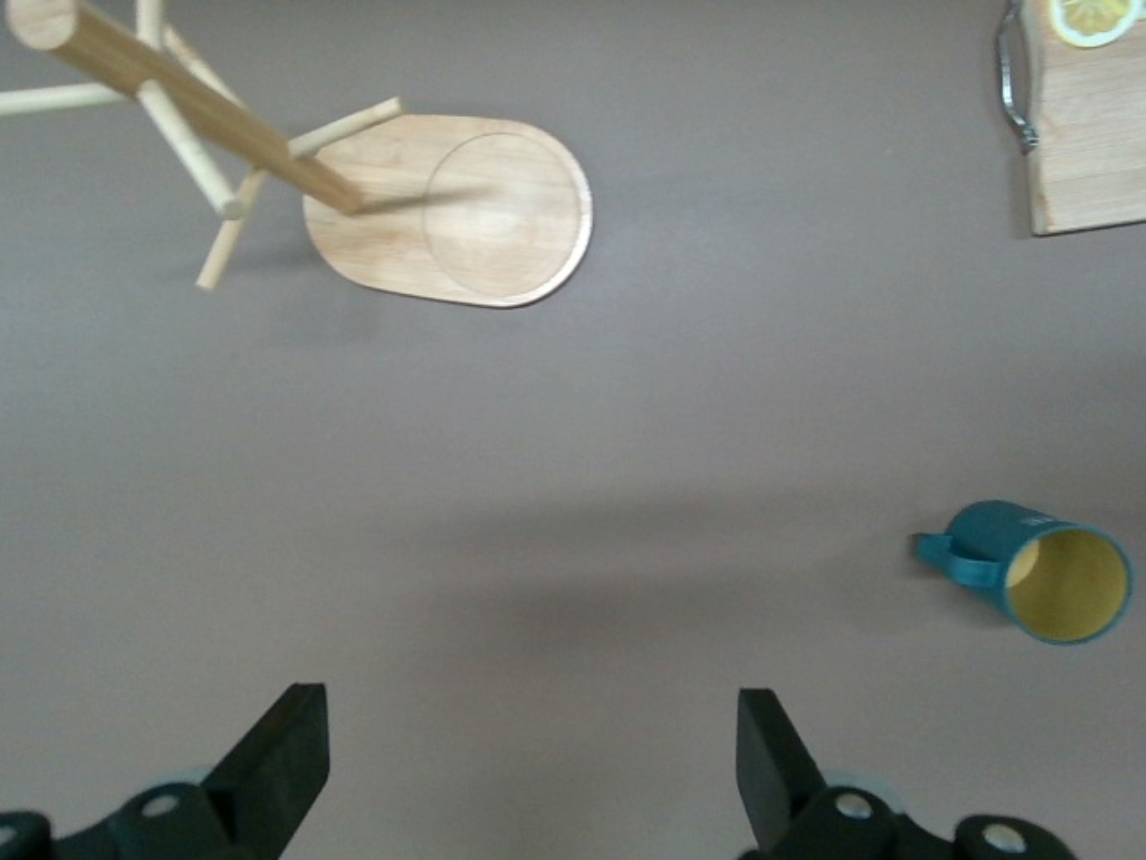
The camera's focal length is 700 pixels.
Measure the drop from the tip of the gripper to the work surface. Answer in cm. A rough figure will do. 39
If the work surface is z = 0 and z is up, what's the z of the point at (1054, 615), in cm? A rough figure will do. 5
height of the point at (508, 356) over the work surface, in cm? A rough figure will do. 0
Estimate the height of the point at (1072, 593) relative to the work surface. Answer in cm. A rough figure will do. 4
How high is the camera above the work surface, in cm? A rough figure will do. 54
